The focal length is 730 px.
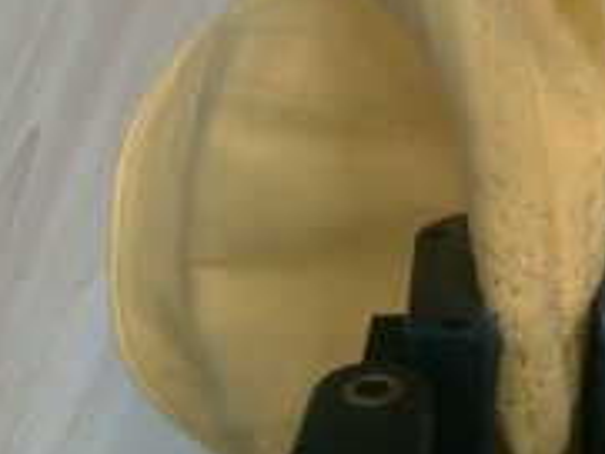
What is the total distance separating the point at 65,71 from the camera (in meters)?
0.361

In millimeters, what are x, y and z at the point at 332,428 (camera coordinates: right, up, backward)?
(3, -19, -68)

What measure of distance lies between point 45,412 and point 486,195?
30.1 cm

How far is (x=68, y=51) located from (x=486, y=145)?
31.3cm

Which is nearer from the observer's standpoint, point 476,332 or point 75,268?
point 476,332

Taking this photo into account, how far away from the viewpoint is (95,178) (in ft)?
1.147

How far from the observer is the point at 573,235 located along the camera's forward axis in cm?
8.5

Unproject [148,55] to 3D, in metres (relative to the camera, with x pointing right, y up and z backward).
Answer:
(-0.066, 0.077, -0.351)

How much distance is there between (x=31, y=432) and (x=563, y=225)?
1.014 ft

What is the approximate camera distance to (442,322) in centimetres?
8.0

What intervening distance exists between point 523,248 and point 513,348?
1.2 centimetres

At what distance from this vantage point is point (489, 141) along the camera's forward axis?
0.275ft

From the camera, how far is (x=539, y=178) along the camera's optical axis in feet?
0.272

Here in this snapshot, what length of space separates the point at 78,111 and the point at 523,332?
1.010 feet

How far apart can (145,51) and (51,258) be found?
4.00 inches

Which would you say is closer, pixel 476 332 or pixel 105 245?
pixel 476 332

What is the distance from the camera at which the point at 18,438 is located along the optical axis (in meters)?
0.343

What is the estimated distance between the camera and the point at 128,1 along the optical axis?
14.07 inches

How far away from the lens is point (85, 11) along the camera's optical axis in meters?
0.363

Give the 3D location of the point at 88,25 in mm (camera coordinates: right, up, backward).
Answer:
(-94, 92, -361)
